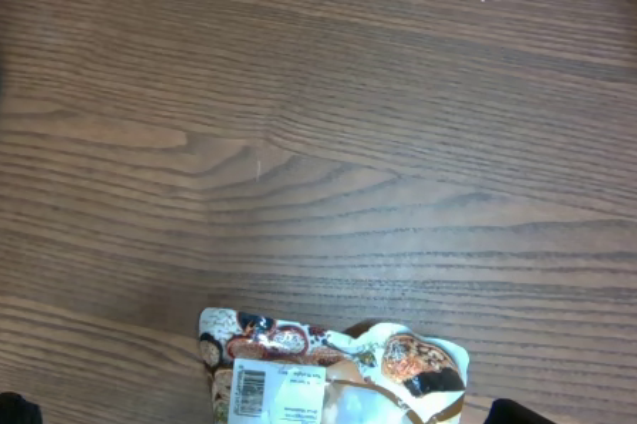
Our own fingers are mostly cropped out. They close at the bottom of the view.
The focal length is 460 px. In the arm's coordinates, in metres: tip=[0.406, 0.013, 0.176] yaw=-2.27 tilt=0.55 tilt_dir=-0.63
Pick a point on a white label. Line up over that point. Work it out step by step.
White label: at (276, 389)
Where the gripper would land: (266, 347)
Gap right in the picture ≈ 0.006 m
Gap up in the picture ≈ -0.021 m
Picture right, in the arm's axes = (cos(yaw), sin(yaw)) = (cos(-2.27), sin(-2.27)) = (-0.644, -0.765)
Picture up, in the arm's axes = (-sin(yaw), cos(yaw)) = (0.765, -0.644)
Move = gap right * picture right + gap up * picture up = 0.006 * (-0.644, -0.765) + (-0.021) * (0.765, -0.644) = (-0.020, 0.009) m
New position = tip + move = (0.406, 0.013) + (-0.020, 0.009) = (0.386, 0.022) m
Length of the move = sqrt((-0.020)^2 + 0.009^2) = 0.022 m
Lined up already (within 0.02 m)? 0.022 >= 0.02, so no
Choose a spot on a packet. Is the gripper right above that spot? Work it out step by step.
Packet: at (336, 404)
Where the gripper would land: (266, 347)
Gap right in the picture ≈ 0.038 m
Gap up in the picture ≈ -0.030 m
Picture right, in the arm's axes = (cos(yaw), sin(yaw)) = (cos(-2.27), sin(-2.27)) = (-0.644, -0.765)
Picture up, in the arm's axes = (-sin(yaw), cos(yaw)) = (0.765, -0.644)
Move = gap right * picture right + gap up * picture up = 0.038 * (-0.644, -0.765) + (-0.030) * (0.765, -0.644) = (-0.047, -0.010) m
New position = tip + move = (0.406, 0.013) + (-0.047, -0.010) = (0.359, 0.003) m
Length of the move = sqrt((-0.047)^2 + (-0.010)^2) = 0.048 m
Lined up (within 0.02 m)? 0.048 >= 0.02, so no
